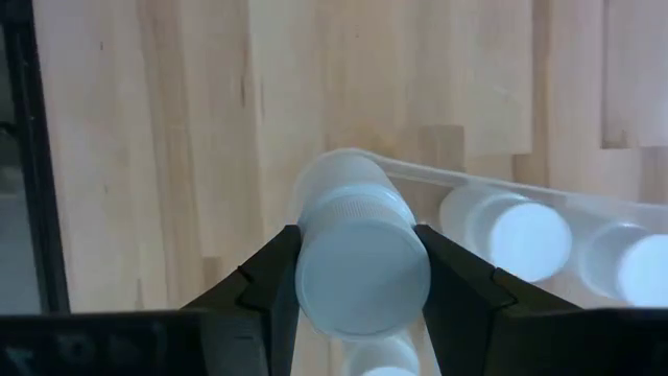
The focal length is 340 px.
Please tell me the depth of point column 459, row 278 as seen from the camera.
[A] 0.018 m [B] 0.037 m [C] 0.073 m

C

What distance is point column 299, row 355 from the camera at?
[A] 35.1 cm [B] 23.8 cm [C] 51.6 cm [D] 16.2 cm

B

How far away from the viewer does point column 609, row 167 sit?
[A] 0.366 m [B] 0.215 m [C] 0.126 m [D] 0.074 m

B

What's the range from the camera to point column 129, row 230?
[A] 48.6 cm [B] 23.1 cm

B

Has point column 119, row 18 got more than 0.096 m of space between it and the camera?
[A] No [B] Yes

B

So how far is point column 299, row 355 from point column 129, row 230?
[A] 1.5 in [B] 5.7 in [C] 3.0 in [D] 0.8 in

B

